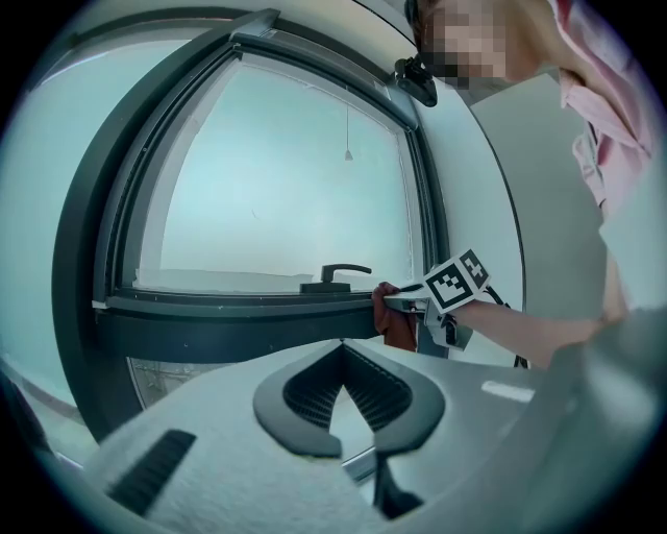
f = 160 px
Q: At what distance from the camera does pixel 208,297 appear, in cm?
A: 19.7 centimetres from the camera.
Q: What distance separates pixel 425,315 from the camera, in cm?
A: It's roughly 22.6 centimetres from the lens.
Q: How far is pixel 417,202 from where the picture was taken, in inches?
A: Maybe 22.1 inches.
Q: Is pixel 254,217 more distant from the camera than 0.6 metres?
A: No.
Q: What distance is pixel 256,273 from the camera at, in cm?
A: Pixel 256,273 sits about 29.2 centimetres away.
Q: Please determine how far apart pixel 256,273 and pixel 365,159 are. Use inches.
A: Just about 19.8 inches.
